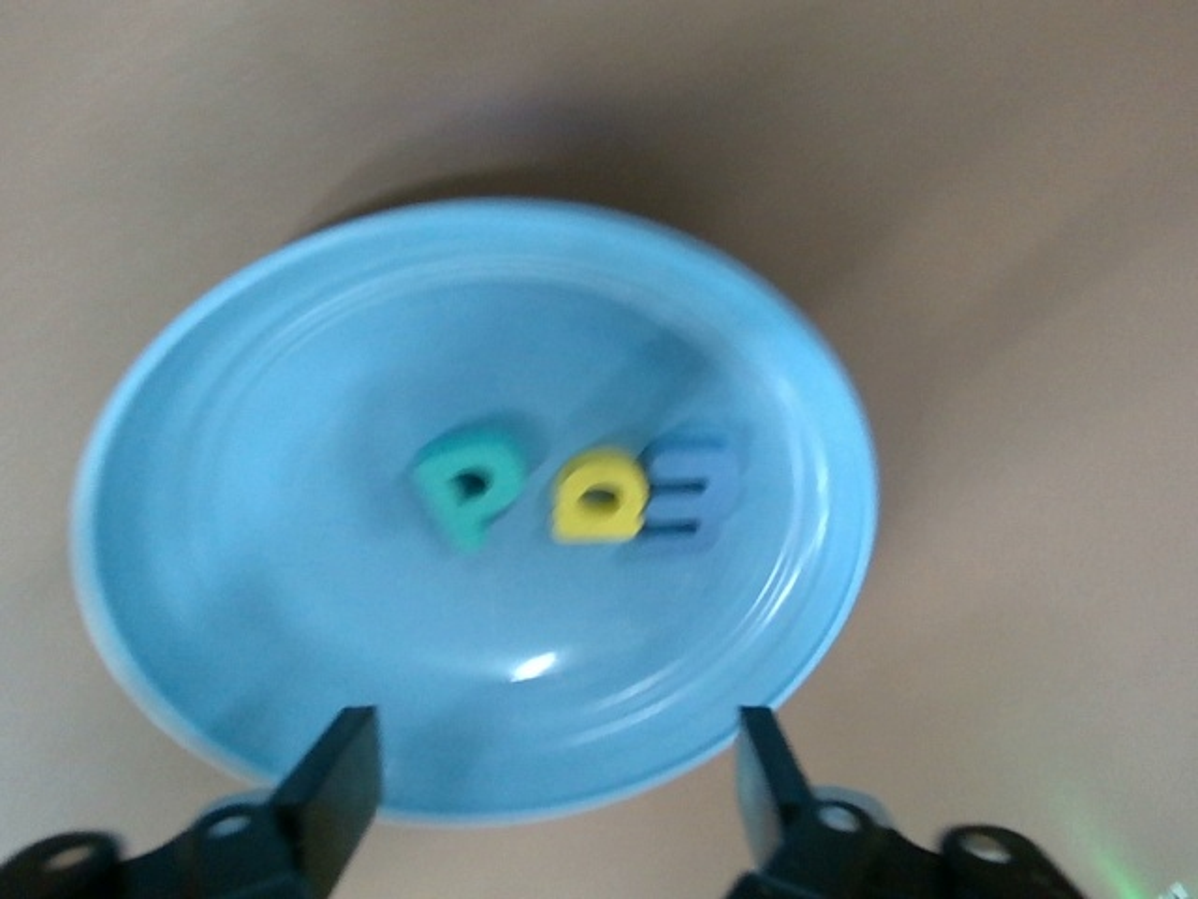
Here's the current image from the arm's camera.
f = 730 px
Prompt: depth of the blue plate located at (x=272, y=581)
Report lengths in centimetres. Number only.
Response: 19.8

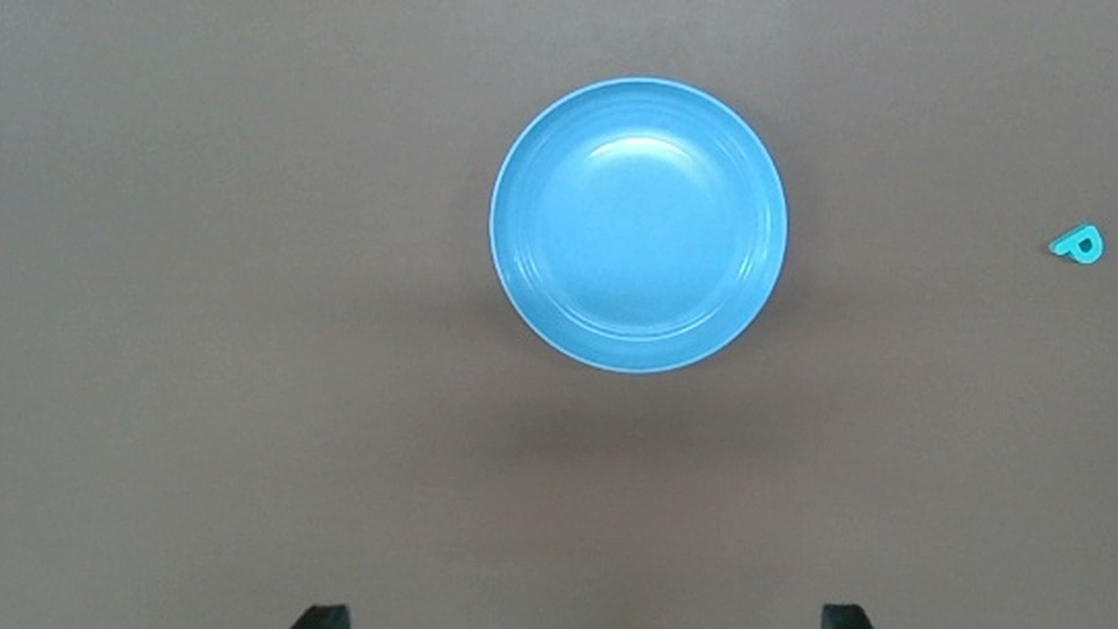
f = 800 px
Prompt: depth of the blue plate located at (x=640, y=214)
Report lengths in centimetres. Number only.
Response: 54.7

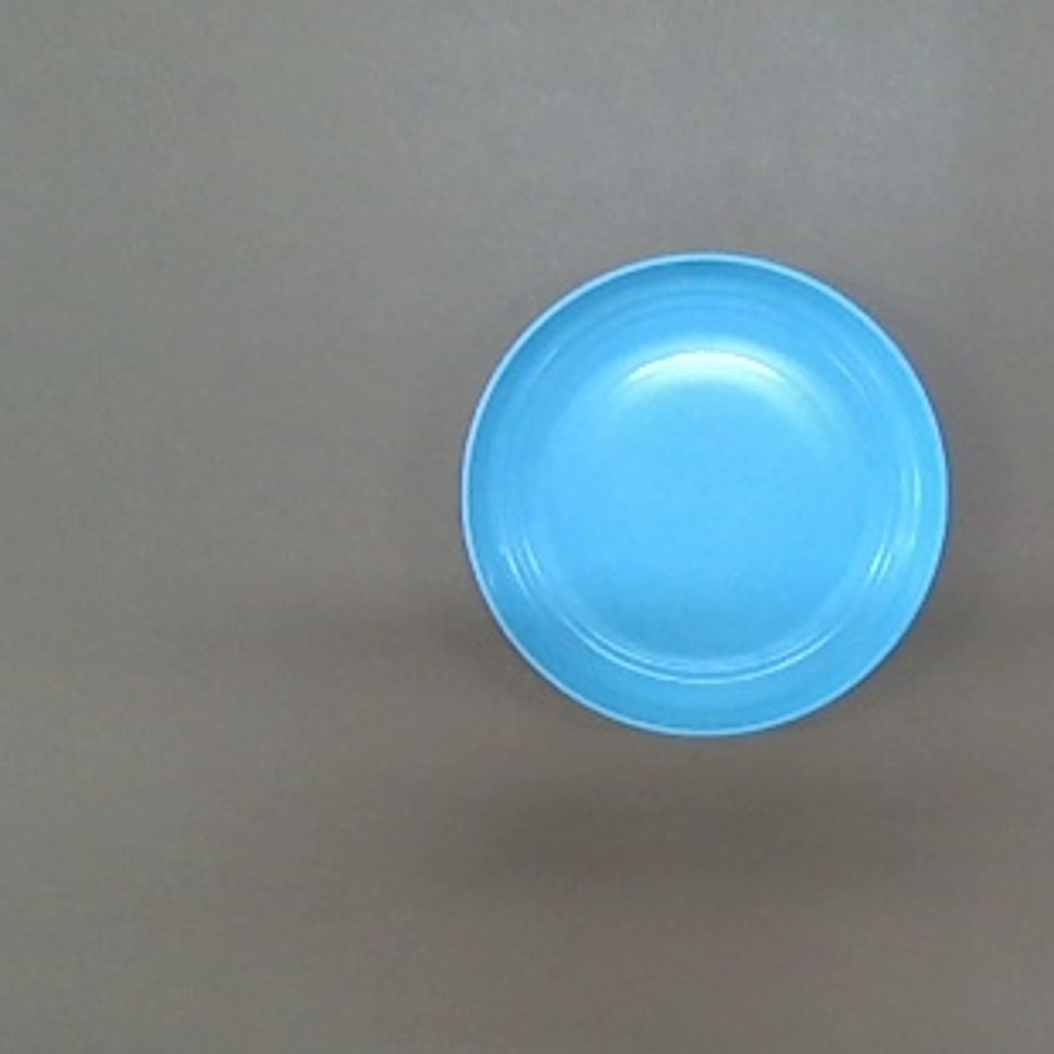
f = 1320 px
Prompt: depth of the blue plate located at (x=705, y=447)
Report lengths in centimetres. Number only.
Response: 55.1

